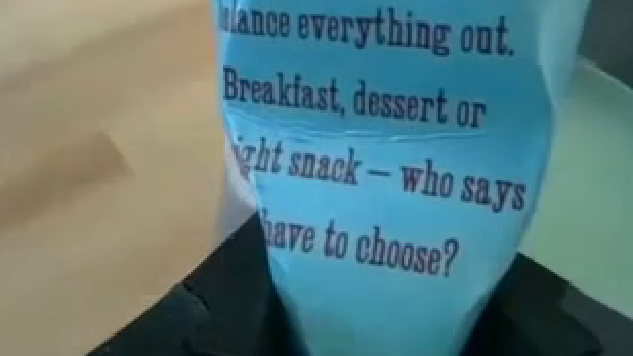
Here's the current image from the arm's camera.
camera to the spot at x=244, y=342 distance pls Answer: approx. 6.4 centimeters
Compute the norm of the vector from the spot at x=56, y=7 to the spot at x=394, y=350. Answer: approx. 33.0 centimeters
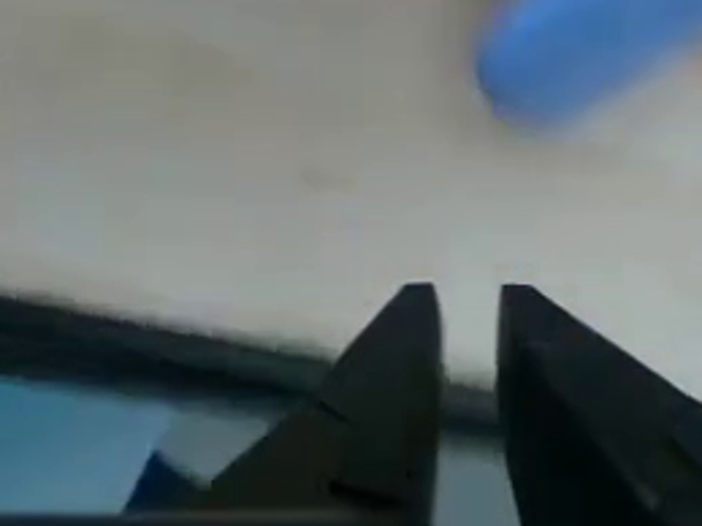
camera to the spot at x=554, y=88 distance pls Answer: approx. 13.5 centimeters
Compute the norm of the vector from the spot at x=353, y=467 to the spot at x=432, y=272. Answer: approx. 9.5 centimeters
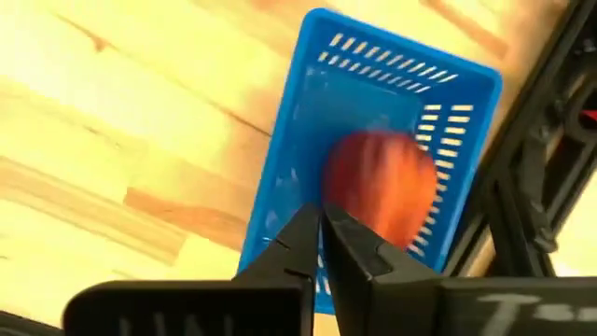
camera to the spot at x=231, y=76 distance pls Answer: approx. 20.0 centimeters
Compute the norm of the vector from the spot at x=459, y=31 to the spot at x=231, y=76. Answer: approx. 16.2 centimeters
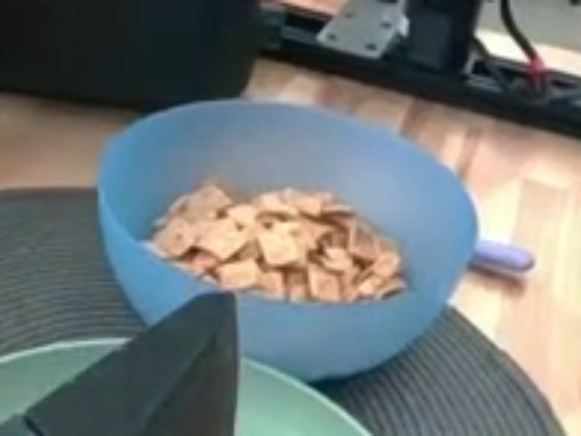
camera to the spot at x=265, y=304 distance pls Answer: approx. 37.1 centimeters
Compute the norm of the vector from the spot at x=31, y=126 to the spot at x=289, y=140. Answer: approx. 17.4 centimeters
